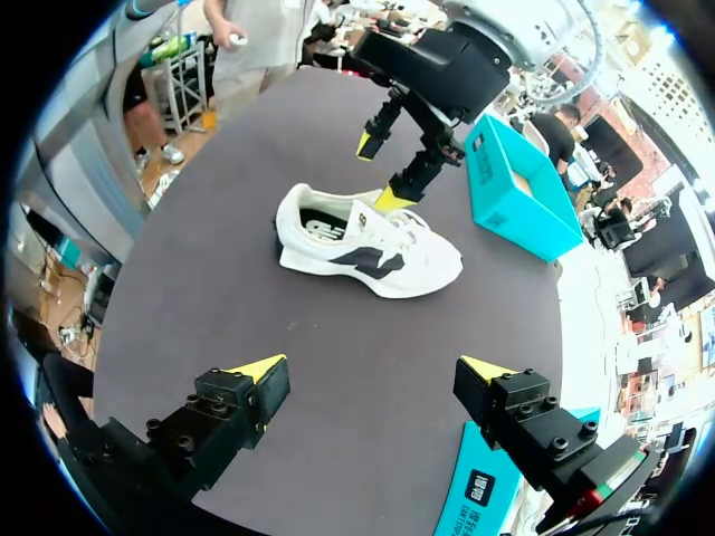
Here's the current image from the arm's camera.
Input: depth of the surface at [514, 264]
In mm, please. Number only.
Output: 487
Input: Which of the surface at [346, 340] and the surface at [406, 180] is the camera farther from?
Output: surface at [346, 340]
Input: What is the distance between the camera and the surface at [505, 391]? In mm, please. Number only.
Output: 63
Input: Farther one, the surface at [249, 455] or the surface at [223, 158]?
Output: surface at [223, 158]
Input: Quick check: how far is the surface at [514, 264] from the surface at [406, 180]? In mm, please. Number only.
Output: 434
